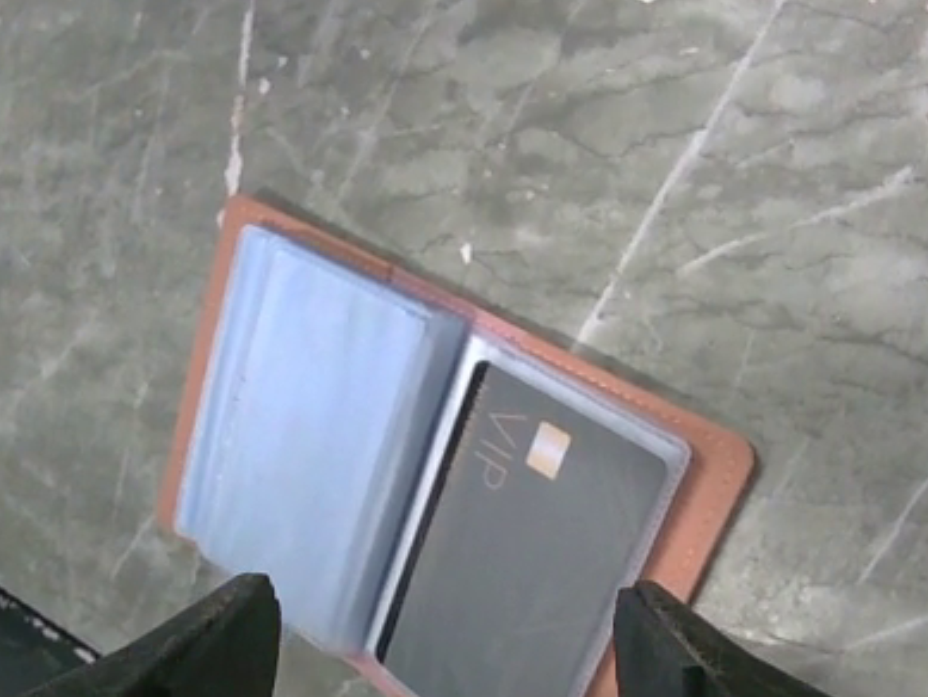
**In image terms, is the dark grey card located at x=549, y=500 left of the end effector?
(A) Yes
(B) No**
(B)

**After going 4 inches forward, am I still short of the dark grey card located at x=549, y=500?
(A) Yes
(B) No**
(B)

